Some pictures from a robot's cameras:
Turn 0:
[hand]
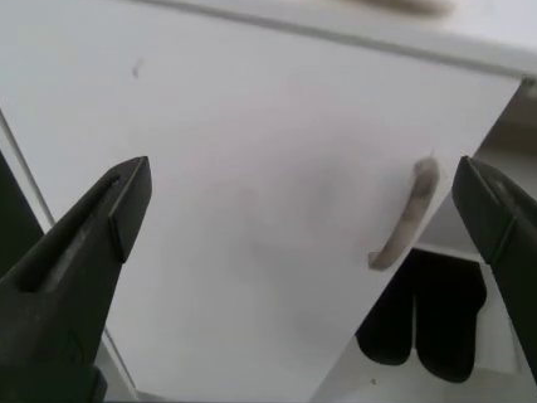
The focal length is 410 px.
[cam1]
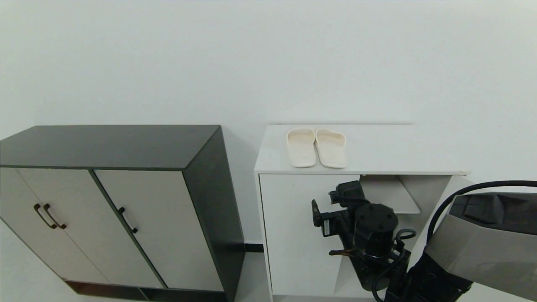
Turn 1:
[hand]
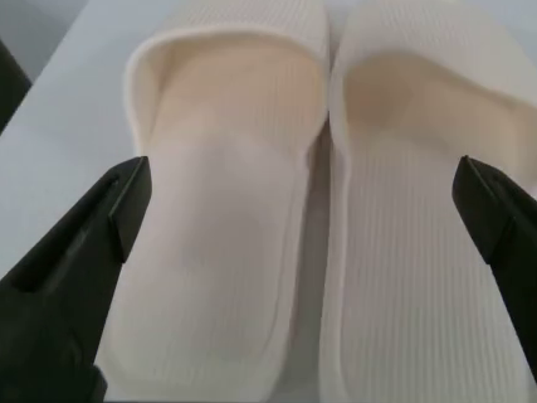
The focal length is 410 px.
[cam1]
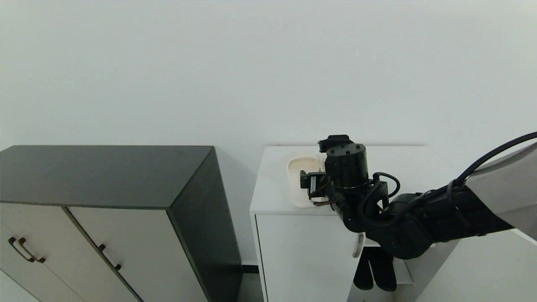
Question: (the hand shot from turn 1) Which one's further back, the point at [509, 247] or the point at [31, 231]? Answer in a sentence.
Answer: It's the point at [31, 231].

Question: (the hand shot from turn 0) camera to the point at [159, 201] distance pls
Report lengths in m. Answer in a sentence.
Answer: I'd say 0.322 m.

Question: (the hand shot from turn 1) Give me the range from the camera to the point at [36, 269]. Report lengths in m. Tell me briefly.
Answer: Looks like 0.079 m.

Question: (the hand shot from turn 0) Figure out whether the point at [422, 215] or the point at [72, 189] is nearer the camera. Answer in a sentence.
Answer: The closer one is the point at [422, 215].

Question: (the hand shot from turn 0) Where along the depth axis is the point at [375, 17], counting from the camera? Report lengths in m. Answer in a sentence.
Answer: That's 0.179 m.

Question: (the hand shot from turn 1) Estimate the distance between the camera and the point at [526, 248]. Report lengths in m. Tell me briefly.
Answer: Close to 0.089 m.

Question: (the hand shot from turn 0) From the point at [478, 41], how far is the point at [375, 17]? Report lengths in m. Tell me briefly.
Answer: approx 0.048 m

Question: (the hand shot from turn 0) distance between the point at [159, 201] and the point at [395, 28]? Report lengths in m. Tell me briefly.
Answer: Roughly 0.215 m.

